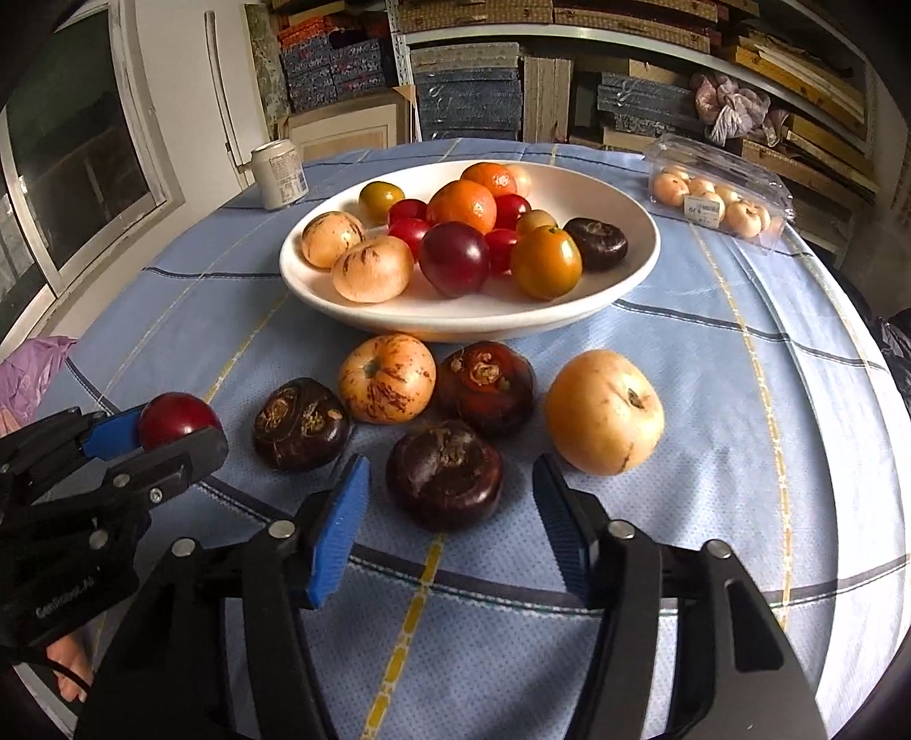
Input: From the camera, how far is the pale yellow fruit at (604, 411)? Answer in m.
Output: 0.107 m.
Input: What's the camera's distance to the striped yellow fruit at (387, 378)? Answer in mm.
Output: 131 mm.
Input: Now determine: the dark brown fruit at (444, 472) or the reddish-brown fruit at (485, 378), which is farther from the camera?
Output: The reddish-brown fruit.
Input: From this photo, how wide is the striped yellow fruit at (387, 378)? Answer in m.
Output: 0.040 m.
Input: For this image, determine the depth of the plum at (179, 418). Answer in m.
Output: 0.108 m.
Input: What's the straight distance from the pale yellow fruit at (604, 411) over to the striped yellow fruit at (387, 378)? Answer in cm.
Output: 7.9 cm.
